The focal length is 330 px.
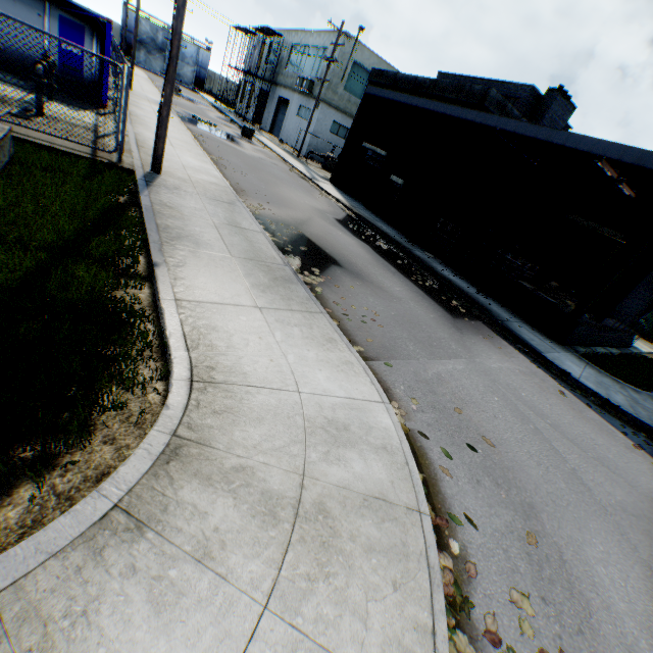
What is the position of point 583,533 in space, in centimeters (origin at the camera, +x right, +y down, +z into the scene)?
(359, 289, 456)

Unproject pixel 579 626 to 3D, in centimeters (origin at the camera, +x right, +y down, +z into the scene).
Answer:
(261, 311, 338)

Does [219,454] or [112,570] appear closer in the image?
[112,570]

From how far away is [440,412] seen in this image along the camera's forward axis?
18.3ft

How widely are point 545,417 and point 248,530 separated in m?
6.92

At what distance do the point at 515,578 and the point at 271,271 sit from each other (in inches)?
242

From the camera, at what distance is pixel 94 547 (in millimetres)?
2207

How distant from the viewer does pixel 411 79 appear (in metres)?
18.0

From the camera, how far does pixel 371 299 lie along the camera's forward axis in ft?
28.3

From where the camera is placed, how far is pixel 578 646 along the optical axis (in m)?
3.21

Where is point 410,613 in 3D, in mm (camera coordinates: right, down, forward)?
(685, 2337, 2656)

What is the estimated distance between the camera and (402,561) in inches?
117

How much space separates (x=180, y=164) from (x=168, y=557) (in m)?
12.0

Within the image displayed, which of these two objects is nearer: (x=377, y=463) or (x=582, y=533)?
(x=377, y=463)

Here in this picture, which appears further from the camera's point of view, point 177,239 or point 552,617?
point 177,239

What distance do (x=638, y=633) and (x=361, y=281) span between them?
7934mm

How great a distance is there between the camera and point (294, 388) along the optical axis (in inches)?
169

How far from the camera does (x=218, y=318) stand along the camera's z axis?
16.0 ft

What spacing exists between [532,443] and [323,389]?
14.0 ft

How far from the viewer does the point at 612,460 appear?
668cm

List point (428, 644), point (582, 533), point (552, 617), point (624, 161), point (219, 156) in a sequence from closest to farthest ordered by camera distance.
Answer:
point (428, 644), point (552, 617), point (582, 533), point (624, 161), point (219, 156)

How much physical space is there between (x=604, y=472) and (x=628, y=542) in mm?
1640

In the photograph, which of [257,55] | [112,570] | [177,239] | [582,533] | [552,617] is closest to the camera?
[112,570]
